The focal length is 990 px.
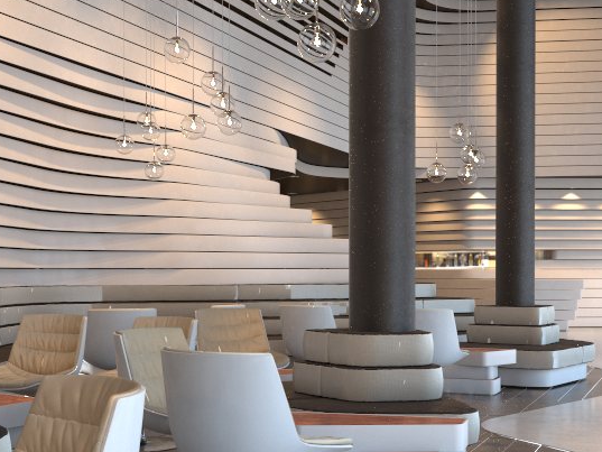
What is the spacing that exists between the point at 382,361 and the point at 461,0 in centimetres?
1324

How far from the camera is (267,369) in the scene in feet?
11.4

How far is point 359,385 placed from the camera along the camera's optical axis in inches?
203

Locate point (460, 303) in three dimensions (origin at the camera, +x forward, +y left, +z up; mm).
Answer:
(11464, -1852, -902)

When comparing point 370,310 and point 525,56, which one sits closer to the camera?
point 370,310

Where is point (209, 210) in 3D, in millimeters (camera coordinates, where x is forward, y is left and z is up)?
(10695, 991, 165)

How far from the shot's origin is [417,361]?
17.2ft

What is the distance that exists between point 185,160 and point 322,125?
4.19 metres

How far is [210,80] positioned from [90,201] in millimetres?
3419

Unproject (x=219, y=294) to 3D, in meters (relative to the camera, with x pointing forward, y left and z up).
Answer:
(10.47, 0.87, -0.73)

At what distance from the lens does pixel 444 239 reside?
18.5m

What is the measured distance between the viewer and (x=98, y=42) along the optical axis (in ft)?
29.7

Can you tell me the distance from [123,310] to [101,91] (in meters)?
2.51

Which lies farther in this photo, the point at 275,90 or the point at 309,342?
the point at 275,90

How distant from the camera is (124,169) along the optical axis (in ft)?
32.5

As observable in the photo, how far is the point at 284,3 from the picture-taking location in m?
4.27

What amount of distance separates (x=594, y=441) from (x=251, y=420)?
3266 millimetres

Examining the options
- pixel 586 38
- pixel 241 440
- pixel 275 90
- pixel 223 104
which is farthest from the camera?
pixel 586 38

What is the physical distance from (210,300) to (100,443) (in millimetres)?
8202

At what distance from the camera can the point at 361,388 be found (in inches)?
203

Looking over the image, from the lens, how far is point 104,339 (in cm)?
759

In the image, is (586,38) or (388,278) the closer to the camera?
(388,278)

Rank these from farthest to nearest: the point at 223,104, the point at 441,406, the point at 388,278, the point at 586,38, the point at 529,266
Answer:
1. the point at 586,38
2. the point at 529,266
3. the point at 223,104
4. the point at 388,278
5. the point at 441,406
